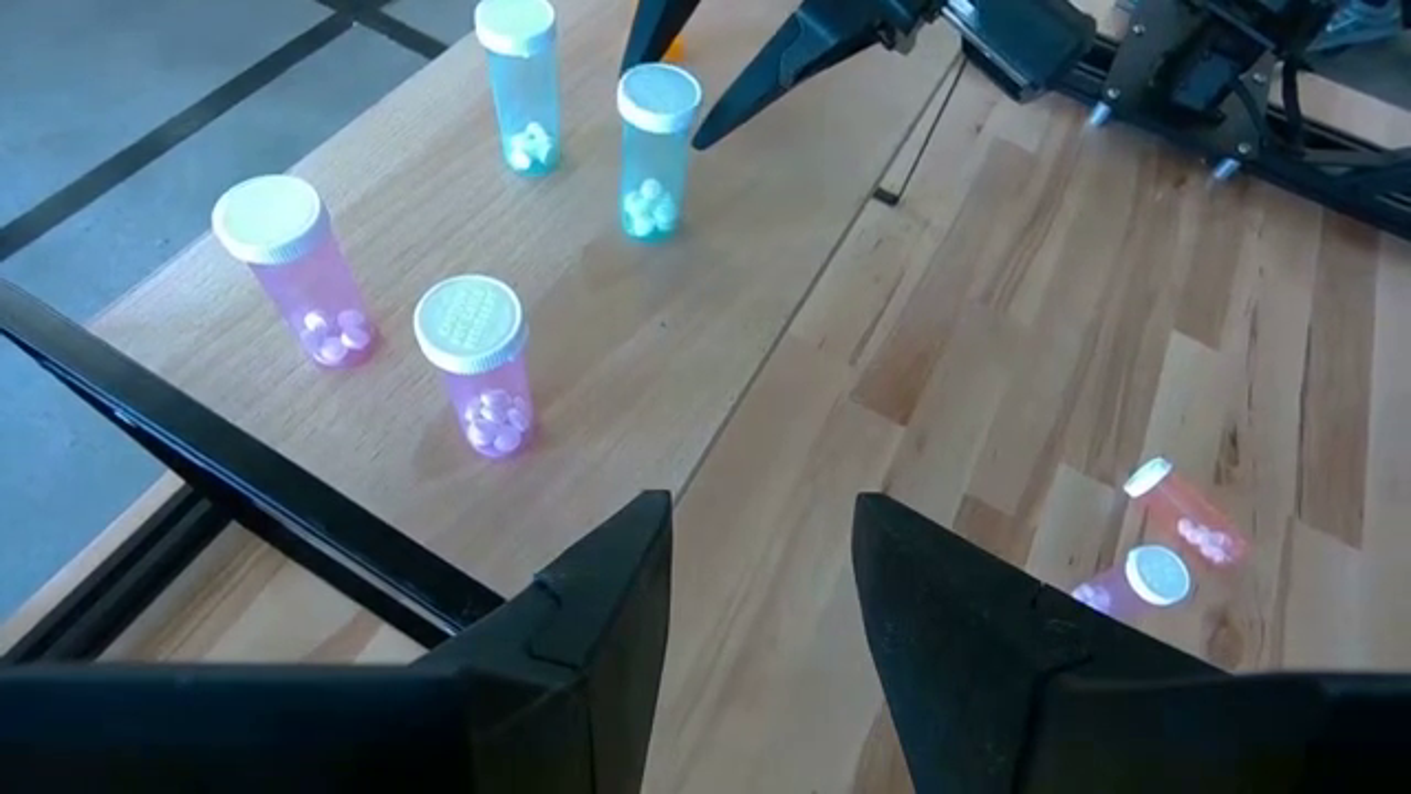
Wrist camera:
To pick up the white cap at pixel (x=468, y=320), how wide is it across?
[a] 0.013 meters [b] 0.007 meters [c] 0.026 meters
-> c
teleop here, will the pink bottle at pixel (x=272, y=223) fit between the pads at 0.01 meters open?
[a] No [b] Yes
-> a
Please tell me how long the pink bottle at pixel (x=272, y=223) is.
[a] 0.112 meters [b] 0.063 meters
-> b
